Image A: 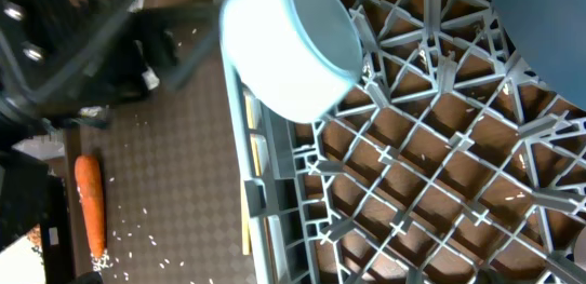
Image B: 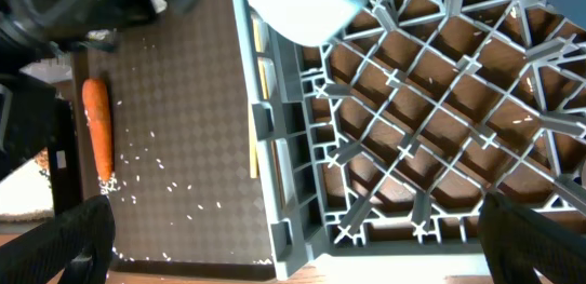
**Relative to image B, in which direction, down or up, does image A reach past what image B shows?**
Up

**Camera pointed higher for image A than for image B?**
Yes

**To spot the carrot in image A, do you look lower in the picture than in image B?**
Yes

